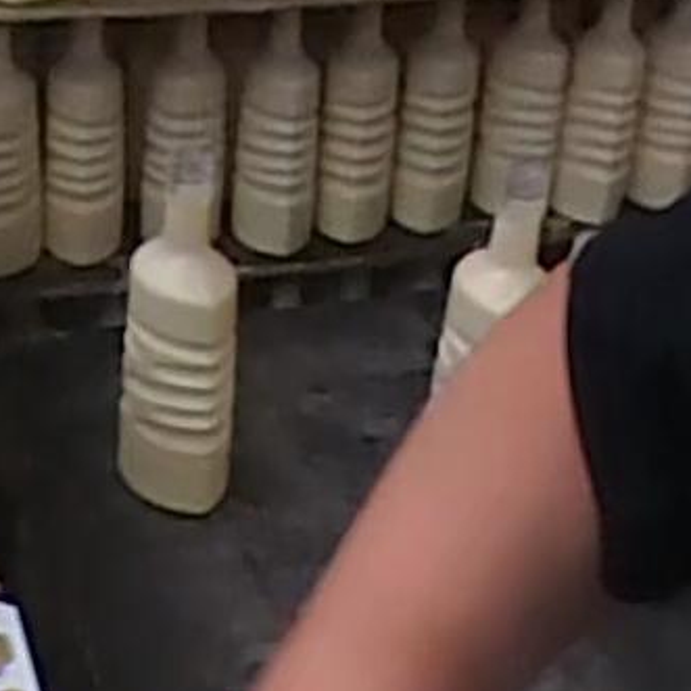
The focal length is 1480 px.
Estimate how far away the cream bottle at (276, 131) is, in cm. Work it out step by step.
Endpoints: (284, 10), (270, 255)
Real size ≈ 24.4 cm
Size in the image = √((284 − 270)² + (255 − 10)²) = 245 px
Depth = focal length × real size / size in the image = 1480 × 24.4 / 245 = 147.4 cm
